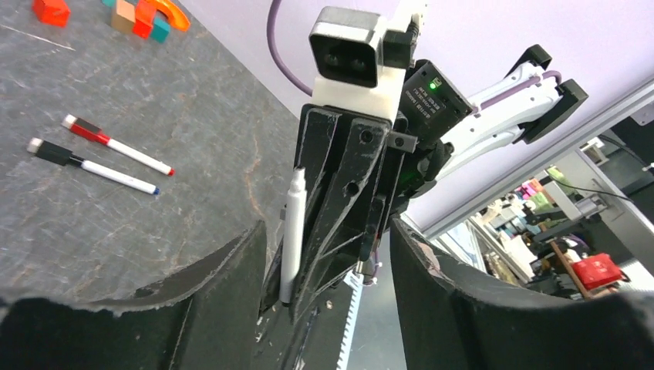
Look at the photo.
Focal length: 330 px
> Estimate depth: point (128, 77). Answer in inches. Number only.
17.4
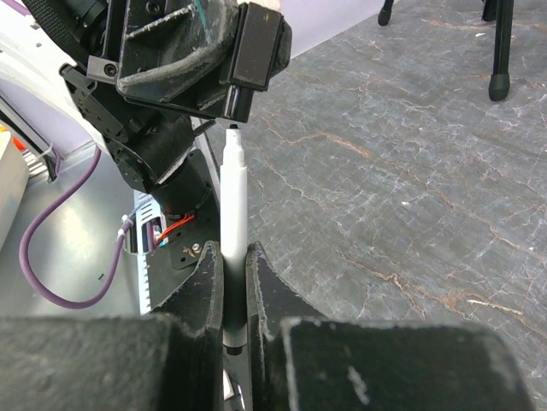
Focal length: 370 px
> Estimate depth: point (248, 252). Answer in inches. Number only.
5.0
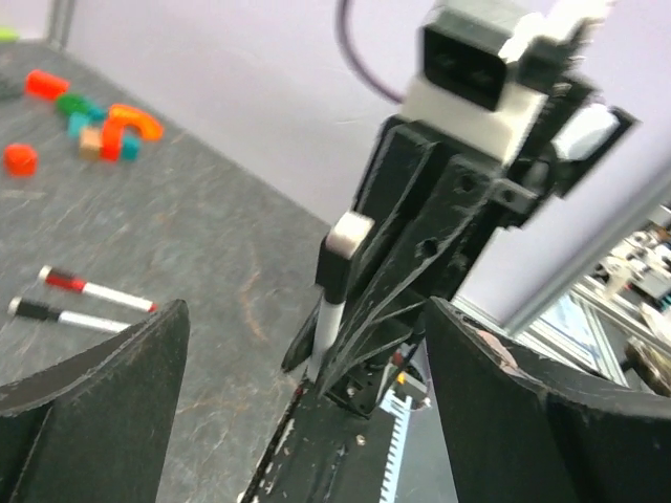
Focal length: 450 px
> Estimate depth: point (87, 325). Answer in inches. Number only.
16.1
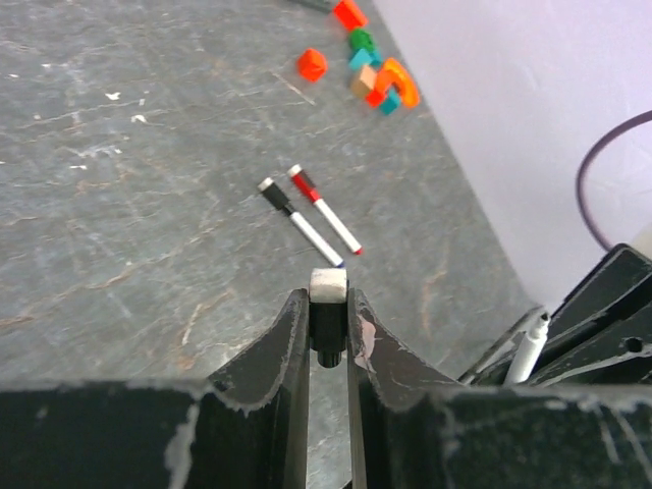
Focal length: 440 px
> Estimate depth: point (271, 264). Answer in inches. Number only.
15.1
